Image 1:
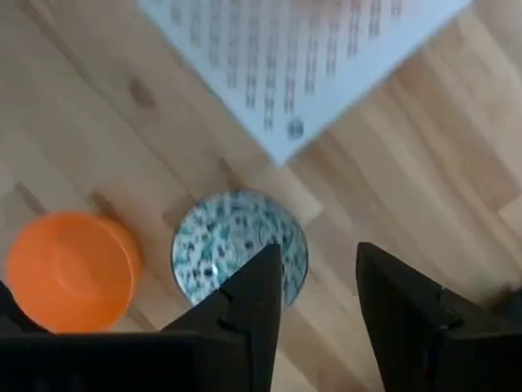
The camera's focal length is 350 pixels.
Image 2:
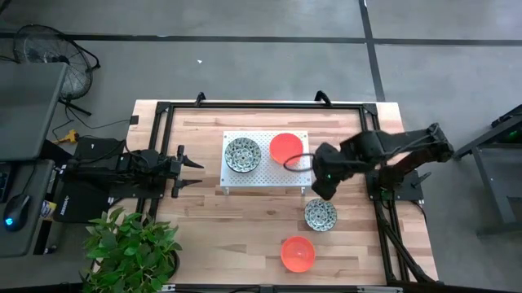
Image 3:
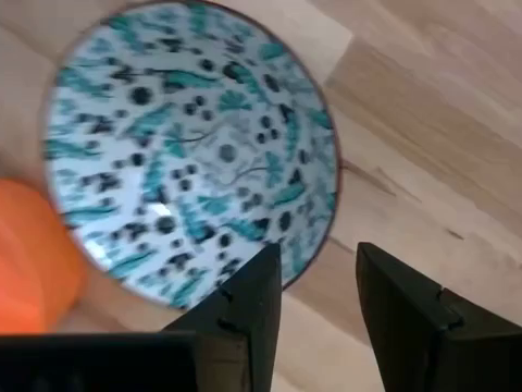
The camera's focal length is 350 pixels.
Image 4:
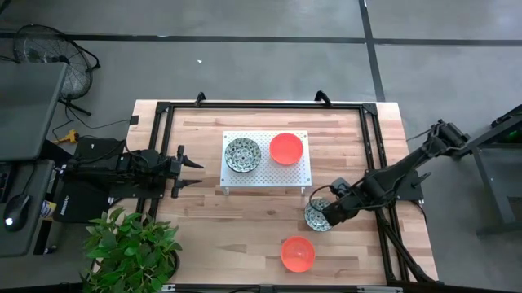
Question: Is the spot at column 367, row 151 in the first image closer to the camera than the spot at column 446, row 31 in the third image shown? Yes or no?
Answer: No.

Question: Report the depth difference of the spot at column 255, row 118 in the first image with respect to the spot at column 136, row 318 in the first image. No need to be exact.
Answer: Approx. -17 cm.

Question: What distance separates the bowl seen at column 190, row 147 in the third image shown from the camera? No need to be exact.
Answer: Approx. 18 cm.

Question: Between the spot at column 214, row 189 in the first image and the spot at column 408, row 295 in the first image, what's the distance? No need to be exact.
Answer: Approx. 30 cm.

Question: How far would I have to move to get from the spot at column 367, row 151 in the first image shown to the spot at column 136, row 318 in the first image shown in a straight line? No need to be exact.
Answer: Approx. 30 cm.

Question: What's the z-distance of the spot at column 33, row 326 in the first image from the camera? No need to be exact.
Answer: Approx. 40 cm.

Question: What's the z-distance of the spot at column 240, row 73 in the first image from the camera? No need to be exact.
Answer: Approx. 21 cm.

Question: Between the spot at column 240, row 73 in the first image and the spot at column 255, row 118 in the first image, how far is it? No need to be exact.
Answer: Approx. 3 cm.

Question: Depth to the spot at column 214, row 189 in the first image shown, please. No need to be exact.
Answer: Approx. 36 cm.

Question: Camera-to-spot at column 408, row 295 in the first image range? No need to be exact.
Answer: Approx. 7 cm.

